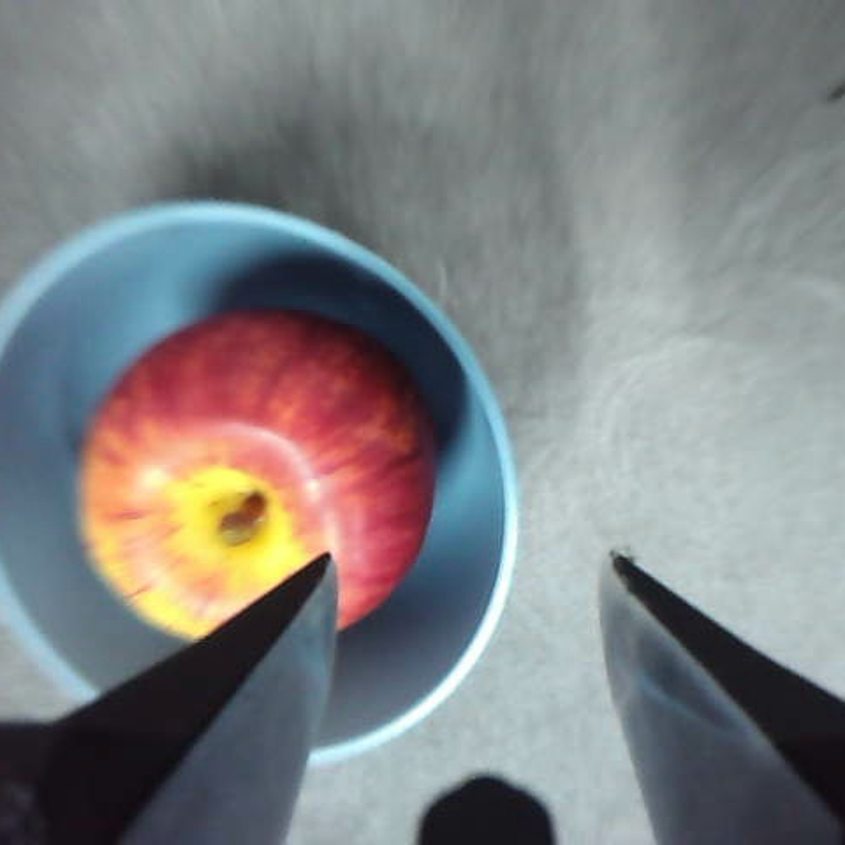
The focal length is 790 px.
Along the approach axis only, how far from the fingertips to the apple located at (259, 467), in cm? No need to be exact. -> About 3 cm.
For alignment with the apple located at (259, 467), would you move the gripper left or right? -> Left.
